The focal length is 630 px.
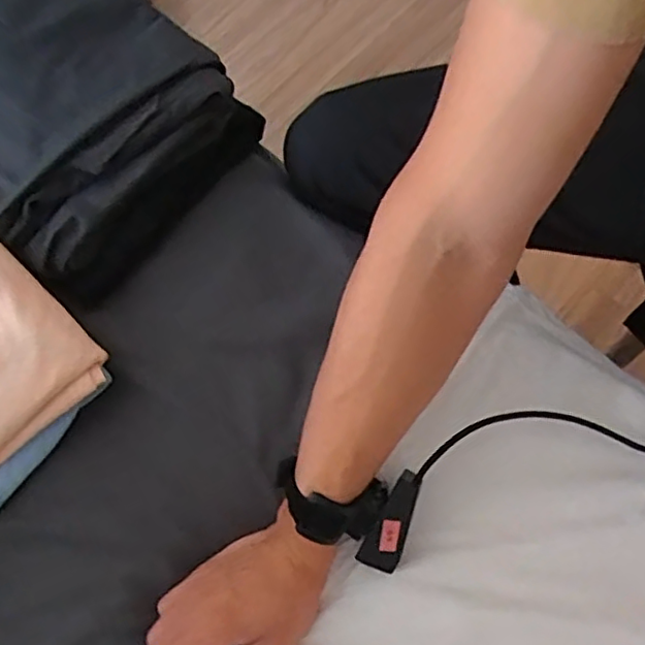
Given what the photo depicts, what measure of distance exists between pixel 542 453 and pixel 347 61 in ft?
3.115

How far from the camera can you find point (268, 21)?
127.5cm

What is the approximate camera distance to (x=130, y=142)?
0.543m

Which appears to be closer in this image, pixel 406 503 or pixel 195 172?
pixel 406 503

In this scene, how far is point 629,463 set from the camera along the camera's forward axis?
0.489 m

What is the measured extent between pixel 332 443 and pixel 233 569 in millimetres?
130

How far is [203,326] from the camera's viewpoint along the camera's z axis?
53.0 cm

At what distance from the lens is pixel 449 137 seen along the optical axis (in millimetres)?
318

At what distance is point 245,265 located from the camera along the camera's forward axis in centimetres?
54.9

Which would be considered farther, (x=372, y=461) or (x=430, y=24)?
(x=430, y=24)

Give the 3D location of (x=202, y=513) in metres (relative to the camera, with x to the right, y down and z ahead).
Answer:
(-0.096, 0.153, 0.496)

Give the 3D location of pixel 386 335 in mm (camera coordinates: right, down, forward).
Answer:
(36, 8, 358)

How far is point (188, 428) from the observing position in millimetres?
515

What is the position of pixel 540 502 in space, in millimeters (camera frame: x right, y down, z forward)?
(162, 135, 477)

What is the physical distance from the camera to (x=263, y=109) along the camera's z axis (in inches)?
47.20

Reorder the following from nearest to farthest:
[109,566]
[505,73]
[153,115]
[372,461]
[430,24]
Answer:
[505,73] → [372,461] → [109,566] → [153,115] → [430,24]

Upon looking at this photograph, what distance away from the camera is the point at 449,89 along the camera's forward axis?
0.318 metres

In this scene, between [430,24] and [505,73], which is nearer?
[505,73]

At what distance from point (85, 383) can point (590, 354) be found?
41.9cm

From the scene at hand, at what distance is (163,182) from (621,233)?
393 millimetres

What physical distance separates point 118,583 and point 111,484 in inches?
2.98

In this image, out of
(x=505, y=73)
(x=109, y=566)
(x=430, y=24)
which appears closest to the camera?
(x=505, y=73)

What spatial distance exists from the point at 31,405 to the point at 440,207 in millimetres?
348
